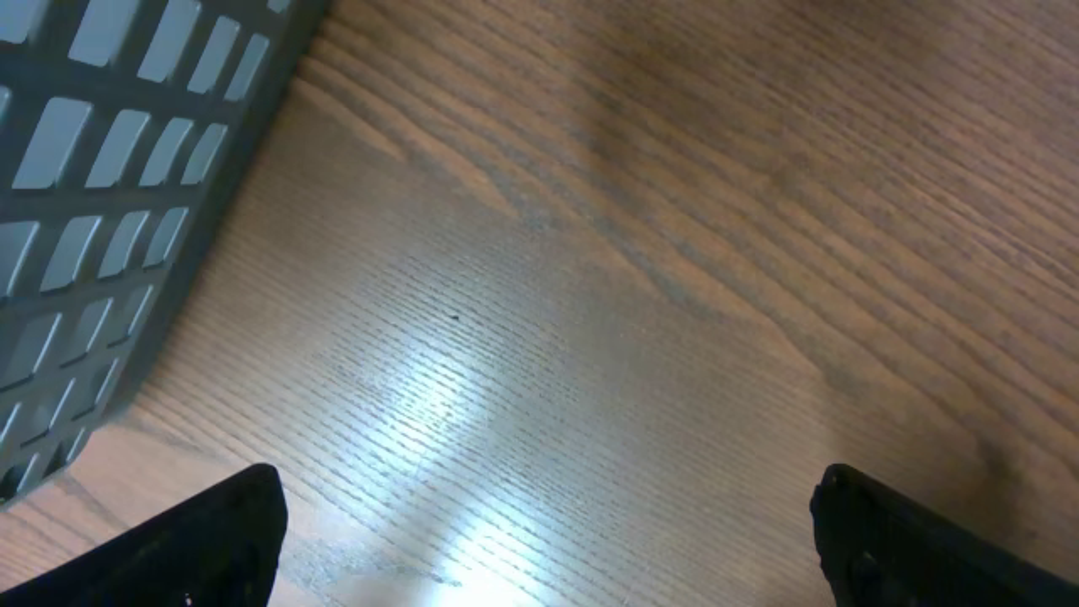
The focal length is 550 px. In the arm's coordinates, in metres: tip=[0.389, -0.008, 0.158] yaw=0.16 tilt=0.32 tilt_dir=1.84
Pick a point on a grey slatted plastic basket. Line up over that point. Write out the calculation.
Grey slatted plastic basket: at (144, 81)
Spot straight below the gripper: (554, 327)
Offset right in the image: about -0.116 m
Offset up in the image: about 0.088 m
Image right, in the arm's axes = (cos(yaw), sin(yaw)) = (cos(0.16), sin(0.16)) = (0.987, 0.159)
Image up, in the arm's axes = (-sin(yaw), cos(yaw)) = (-0.159, 0.987)
Move = offset right * image right + offset up * image up = -0.116 * (0.987, 0.159) + 0.088 * (-0.159, 0.987) = (-0.128, 0.068) m
Target = tip + move = (0.389, -0.008) + (-0.128, 0.068) = (0.261, 0.060) m
Distance to move = sqrt((-0.128)^2 + 0.068^2) = 0.145 m
Lined up to begin with (within 0.02 m)? 0.145 >= 0.02, so no
